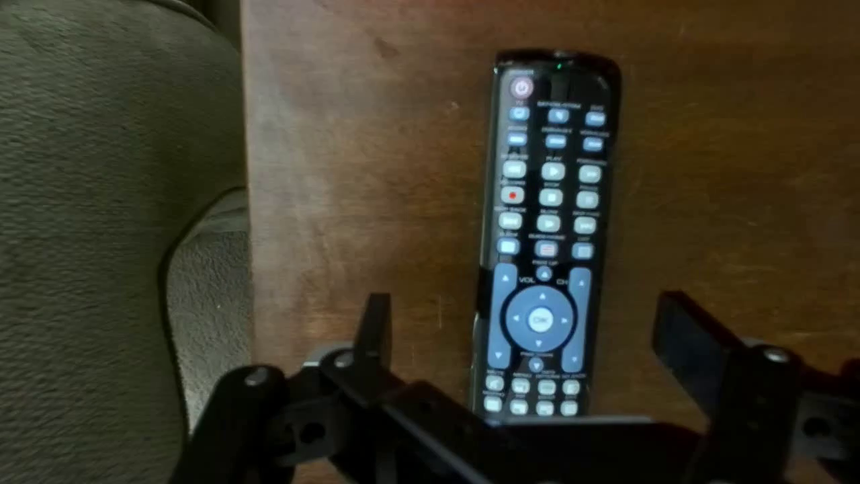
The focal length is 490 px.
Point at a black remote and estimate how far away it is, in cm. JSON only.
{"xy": [556, 88], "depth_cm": 18.7}
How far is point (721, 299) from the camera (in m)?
0.225
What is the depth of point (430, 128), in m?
0.215
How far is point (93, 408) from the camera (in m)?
0.179
